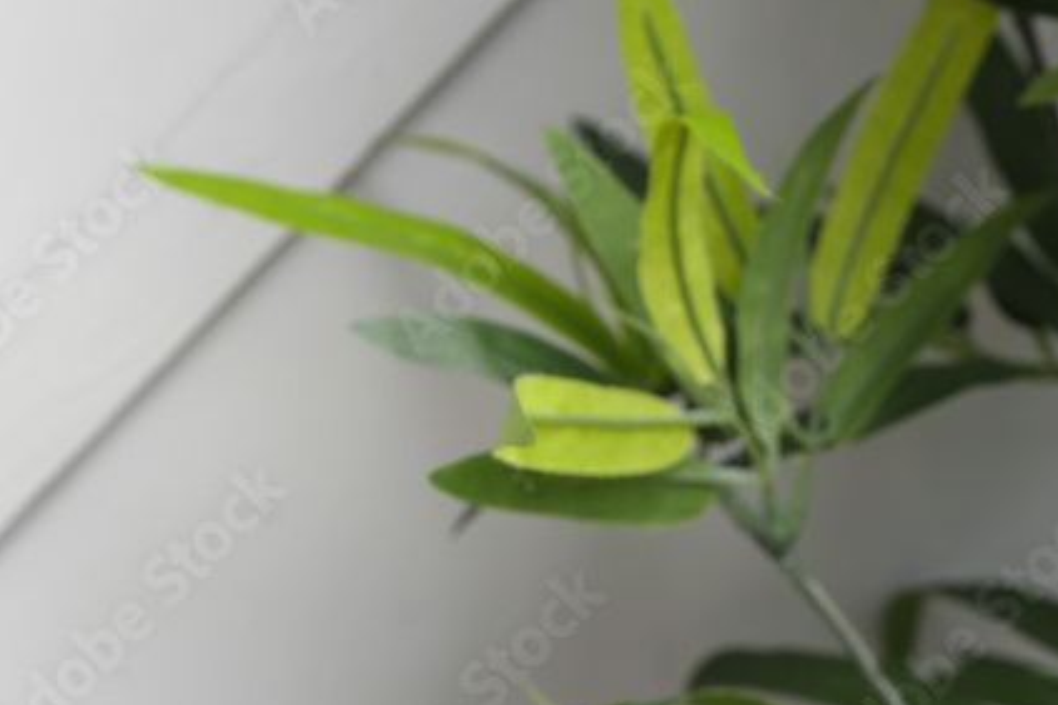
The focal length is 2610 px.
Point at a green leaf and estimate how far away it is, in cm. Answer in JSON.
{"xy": [409, 249], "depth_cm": 68.2}
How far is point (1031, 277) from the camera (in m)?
0.835
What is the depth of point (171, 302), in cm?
78.3
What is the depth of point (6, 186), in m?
0.772
